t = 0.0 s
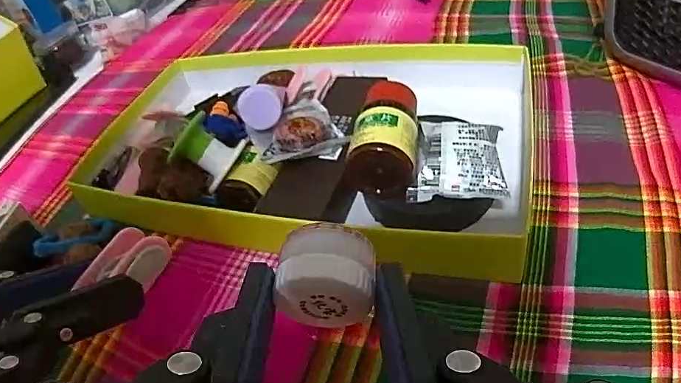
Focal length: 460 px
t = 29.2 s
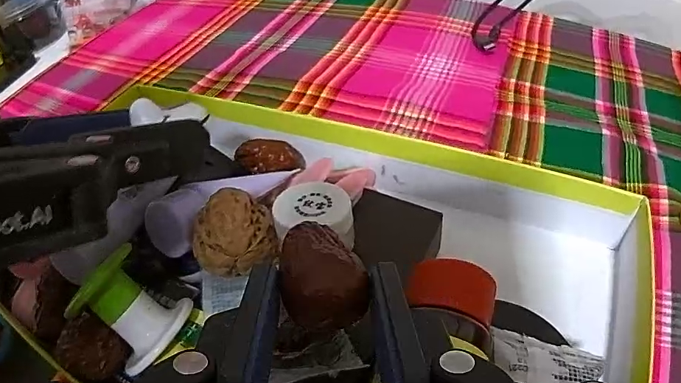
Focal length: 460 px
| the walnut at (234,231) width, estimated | 1.1 inches |
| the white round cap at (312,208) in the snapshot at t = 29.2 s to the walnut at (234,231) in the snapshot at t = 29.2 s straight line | 1.1 inches |
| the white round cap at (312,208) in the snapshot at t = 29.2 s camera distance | 6.0 inches |
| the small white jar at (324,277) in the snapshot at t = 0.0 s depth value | 4.3 inches |
